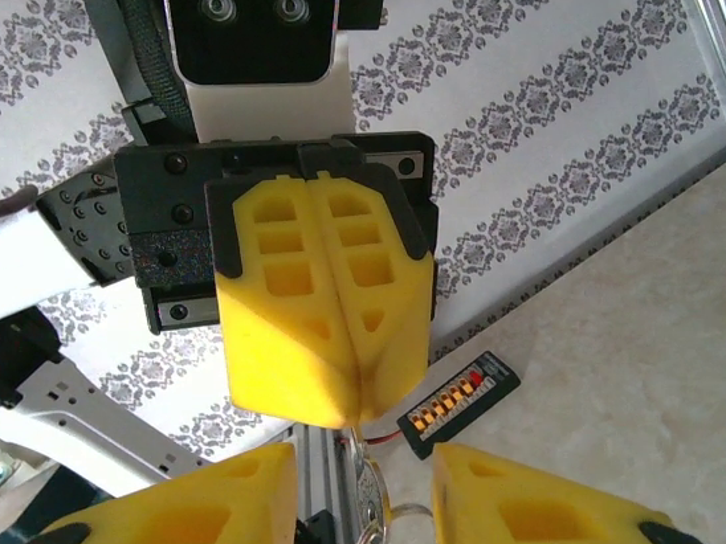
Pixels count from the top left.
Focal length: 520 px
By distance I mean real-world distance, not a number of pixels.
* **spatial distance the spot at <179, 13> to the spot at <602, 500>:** 5.5 inches
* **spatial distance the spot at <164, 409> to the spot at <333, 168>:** 29.1 inches
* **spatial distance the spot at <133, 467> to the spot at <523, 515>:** 16.6 inches
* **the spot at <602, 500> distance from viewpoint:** 2.7 inches
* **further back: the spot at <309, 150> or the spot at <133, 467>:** the spot at <133, 467>
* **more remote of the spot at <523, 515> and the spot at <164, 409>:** the spot at <164, 409>
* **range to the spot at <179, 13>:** 5.2 inches
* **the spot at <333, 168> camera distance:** 5.6 inches
